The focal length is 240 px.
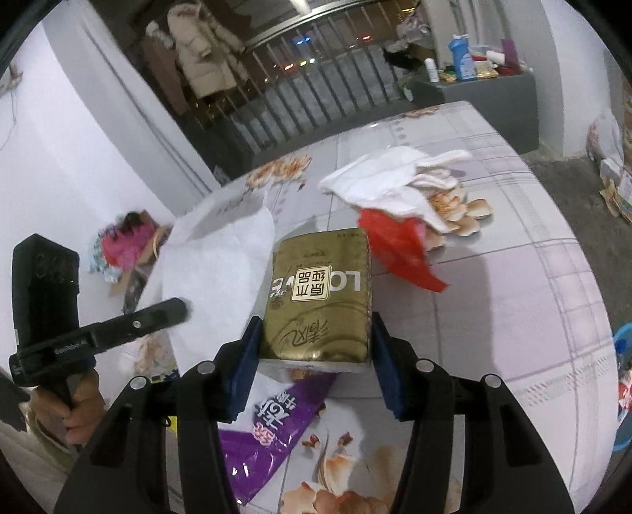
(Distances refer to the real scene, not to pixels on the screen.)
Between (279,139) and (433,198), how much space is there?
2353 mm

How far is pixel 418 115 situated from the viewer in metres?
0.35

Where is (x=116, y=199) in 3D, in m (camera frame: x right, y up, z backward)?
(-1.225, 0.386, -1.122)

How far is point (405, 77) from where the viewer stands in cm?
155.8

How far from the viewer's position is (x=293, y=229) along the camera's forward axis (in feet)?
1.04

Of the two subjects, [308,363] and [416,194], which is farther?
[416,194]

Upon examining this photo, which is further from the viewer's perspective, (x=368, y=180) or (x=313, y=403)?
(x=368, y=180)

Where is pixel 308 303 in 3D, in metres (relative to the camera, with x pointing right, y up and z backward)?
(-0.002, -0.020, -0.115)

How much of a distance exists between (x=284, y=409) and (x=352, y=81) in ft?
7.69

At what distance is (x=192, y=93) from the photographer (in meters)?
1.45

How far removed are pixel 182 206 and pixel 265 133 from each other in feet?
4.43

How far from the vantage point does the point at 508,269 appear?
0.504 feet

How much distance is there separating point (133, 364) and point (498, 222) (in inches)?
20.79

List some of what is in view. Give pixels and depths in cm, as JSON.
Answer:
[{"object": "gold foil tissue pack", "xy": [320, 301], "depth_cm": 11.4}, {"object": "crumpled red plastic wrapper", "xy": [395, 249], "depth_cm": 17.1}]

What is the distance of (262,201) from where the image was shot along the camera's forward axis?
16.26 inches

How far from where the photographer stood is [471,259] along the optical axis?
0.18 m

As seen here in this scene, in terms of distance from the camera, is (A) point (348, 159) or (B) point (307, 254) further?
(A) point (348, 159)

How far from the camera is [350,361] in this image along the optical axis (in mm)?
95
